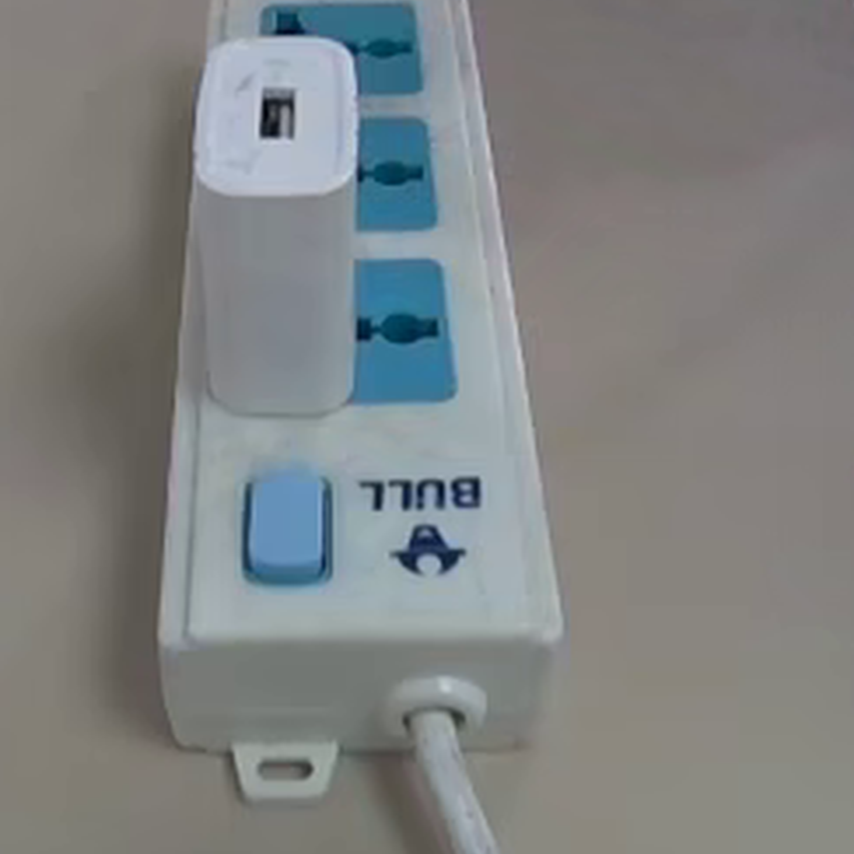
Compared with the spot now at the image centre, does the white charger slip out of the picture earlier or later when the camera turns left? later
If the robot must push one through a tight opening, which is the safer choice, the blue switch or the white charger? the blue switch
If a camera held a short fixed distance away must tile images to capture a whole object, which of the white charger or the blue switch would need fewer tiles? the blue switch
If y grows downward from the top of the photo, does the white charger have a bigger y than the blue switch? no
